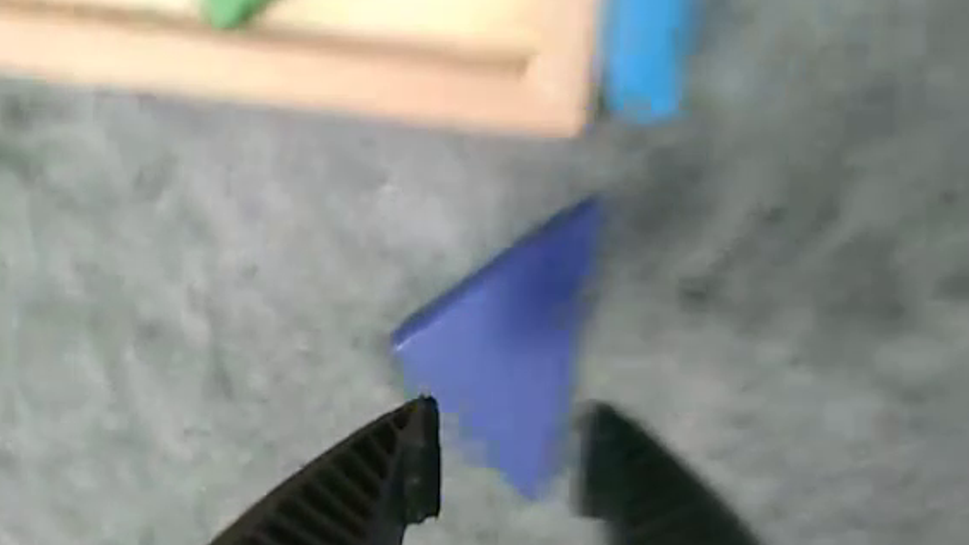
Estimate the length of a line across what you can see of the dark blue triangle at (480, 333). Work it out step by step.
Real size ≈ 3.4 cm
Opposite edges: (406, 321), (576, 350)
Apparent size = √((576 − 406)² + (350 − 321)²) = 172 px
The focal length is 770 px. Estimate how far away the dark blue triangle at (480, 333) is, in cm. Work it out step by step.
Distance from the camera = focal length × real size / apparent size = 770 × 3.4 / 172 = 15.2 cm
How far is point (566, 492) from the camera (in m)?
0.169
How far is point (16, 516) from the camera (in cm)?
17.5
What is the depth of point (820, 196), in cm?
14.1
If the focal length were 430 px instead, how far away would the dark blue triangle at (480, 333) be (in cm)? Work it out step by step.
Distance from the camera = focal length × real size / apparent size = 430 × 3.4 / 172 = 8.5 cm
